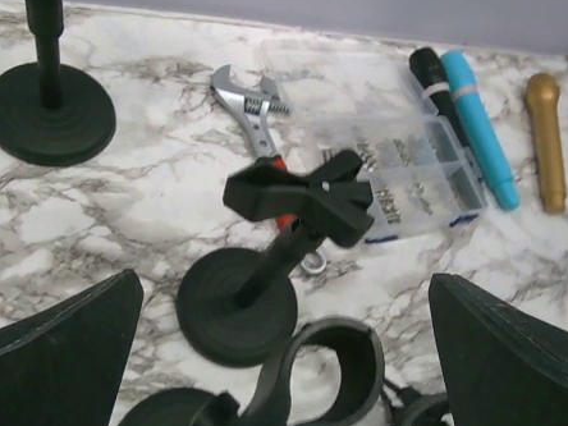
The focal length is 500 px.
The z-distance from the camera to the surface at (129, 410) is 387 mm.
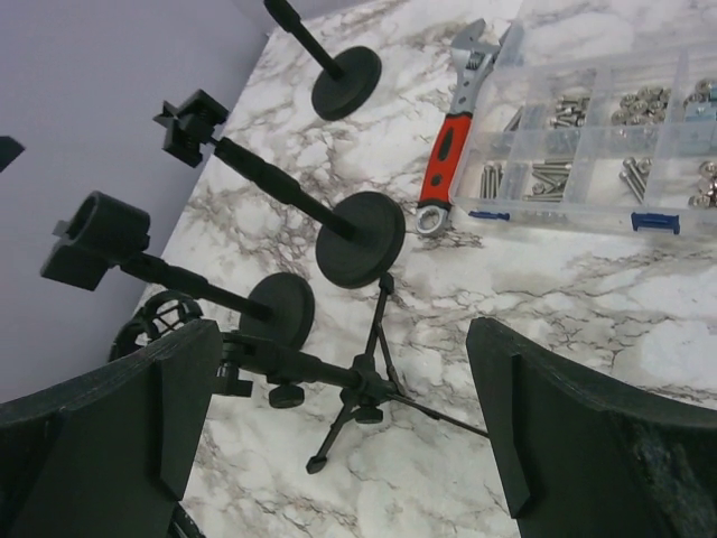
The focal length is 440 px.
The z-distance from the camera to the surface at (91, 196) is 324 mm.
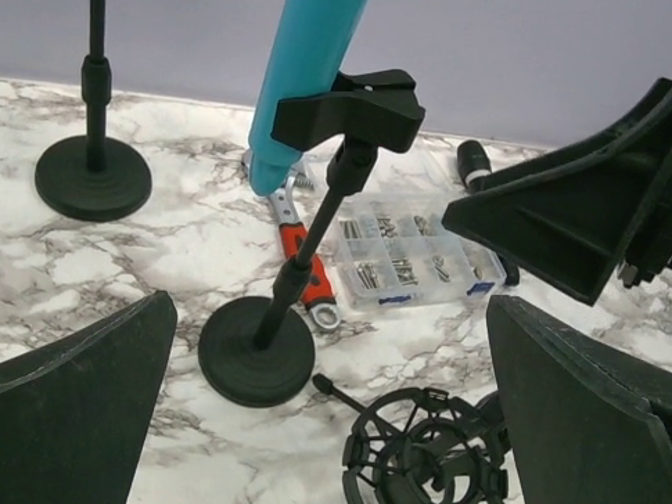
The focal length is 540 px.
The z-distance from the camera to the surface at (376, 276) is 615 mm.
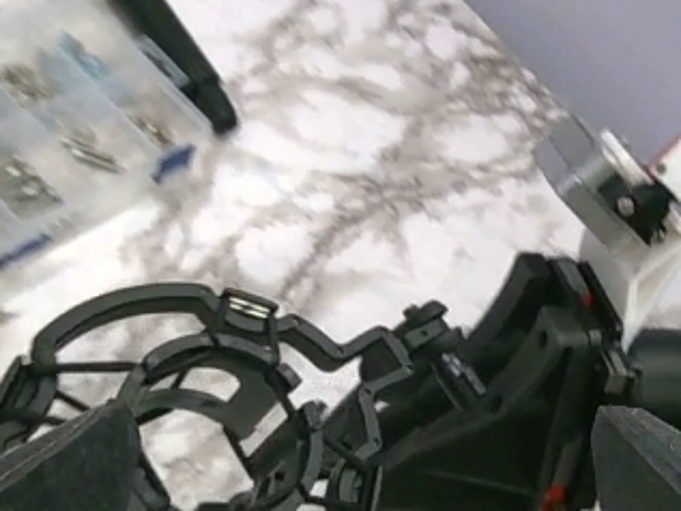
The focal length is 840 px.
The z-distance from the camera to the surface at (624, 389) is 296 mm.
